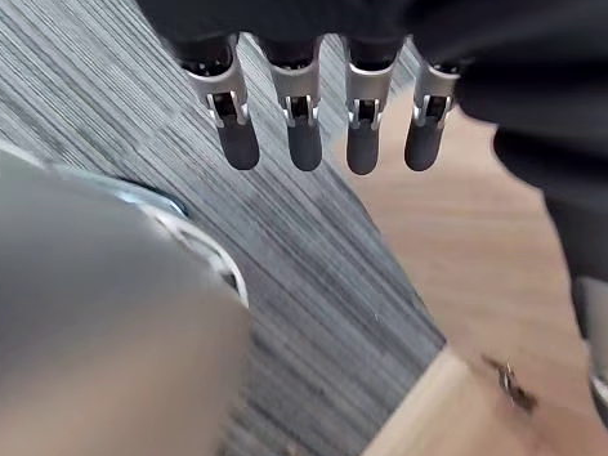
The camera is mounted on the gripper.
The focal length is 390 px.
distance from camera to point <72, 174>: 537 mm
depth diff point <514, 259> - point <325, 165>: -287 mm
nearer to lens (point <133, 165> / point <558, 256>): Point <558, 256>
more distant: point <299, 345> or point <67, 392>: Point <299, 345>
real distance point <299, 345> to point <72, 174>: 384 mm
